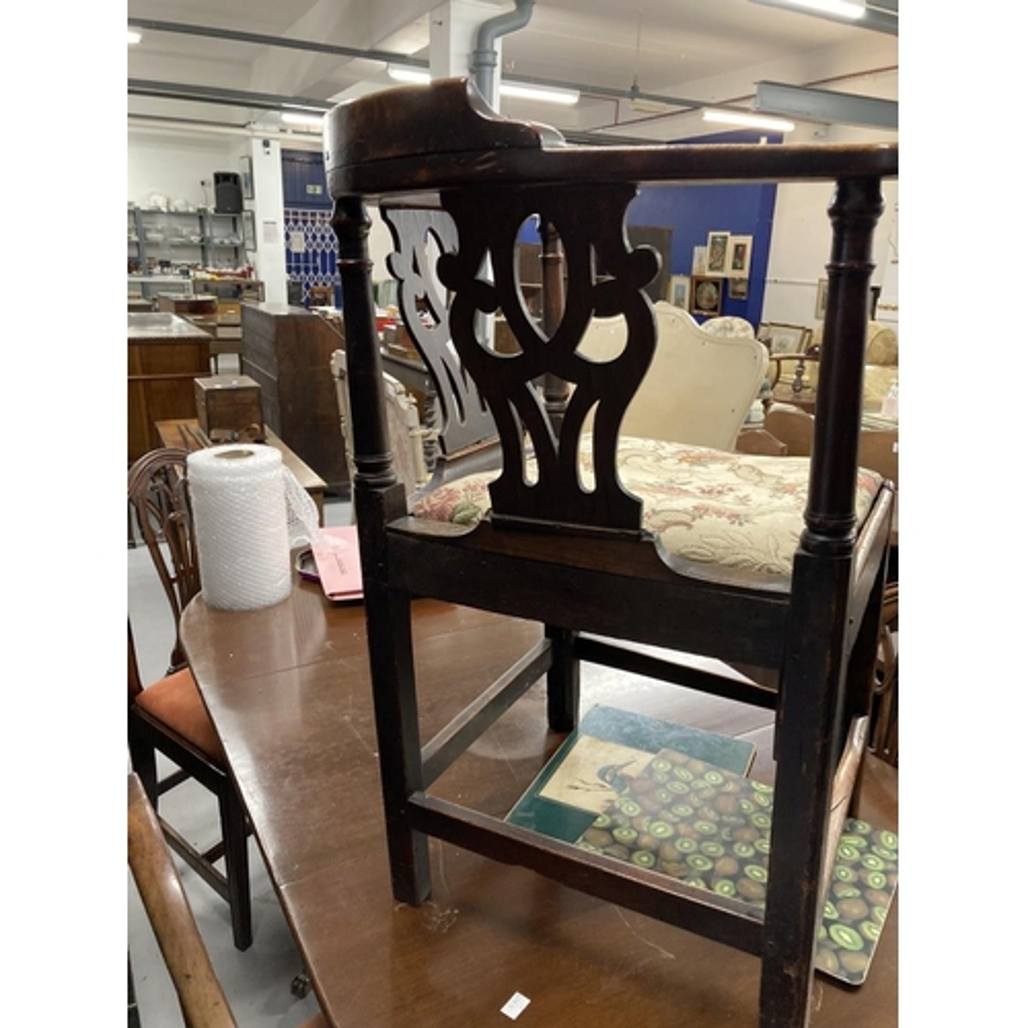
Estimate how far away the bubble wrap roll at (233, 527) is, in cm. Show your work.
Edge pixels: (233, 444), (246, 611)
Physical span: about 34.4 cm
Span in the image = sqrt((246 - 233)^2 + (611 - 444)^2) = 168 px
Focal length: about 790 px
Depth = focal length * physical span / span in the image = 790 * 34.4 / 168 = 161.8 cm
